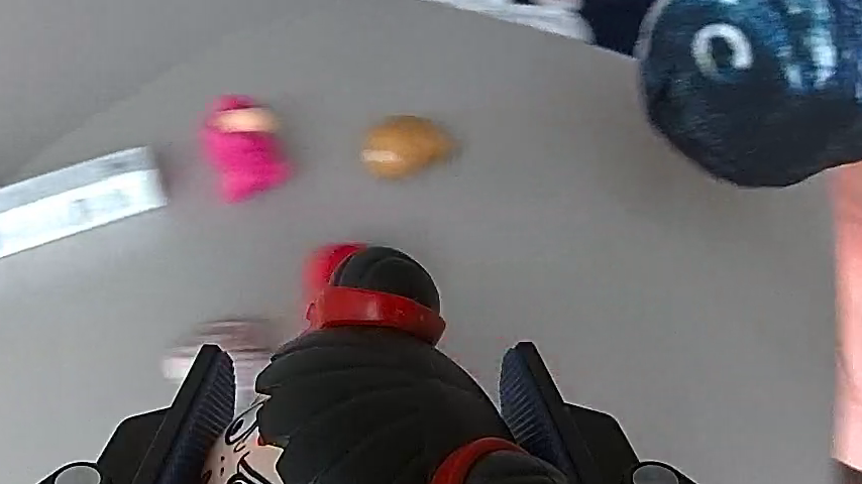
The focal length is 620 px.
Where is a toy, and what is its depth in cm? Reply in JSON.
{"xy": [240, 131], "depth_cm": 34.3}
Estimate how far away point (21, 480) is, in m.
0.220
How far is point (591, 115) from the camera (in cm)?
41.4
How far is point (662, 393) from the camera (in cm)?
25.6
